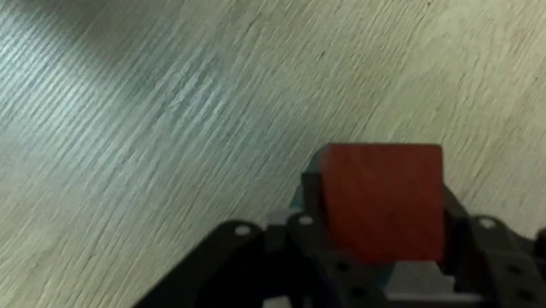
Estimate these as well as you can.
From the look of it, the point at (438, 49) is 266 mm from the camera.
From the look of it, the point at (170, 157) is 253 mm from the camera.
From the look of it, the point at (538, 196) is 259 mm from the camera.
From the look of it, the point at (467, 181) is 258 mm from the camera.
From the look of it, the point at (167, 59) is 259 mm from the camera.
